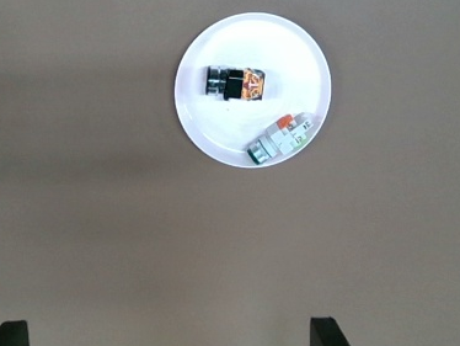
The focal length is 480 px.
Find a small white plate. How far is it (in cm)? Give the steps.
Pixel: (267, 42)
Opposite edges: (175, 89), (330, 89)
Size in pixels = 330 - 175 = 155 px
Physical size ≈ 18.5 cm
Distance = focal length · physical size / size in pixels = 480 · 18.5 / 155 = 57.3 cm
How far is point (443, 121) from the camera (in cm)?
58.5
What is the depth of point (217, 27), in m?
0.549
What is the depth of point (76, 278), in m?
0.662
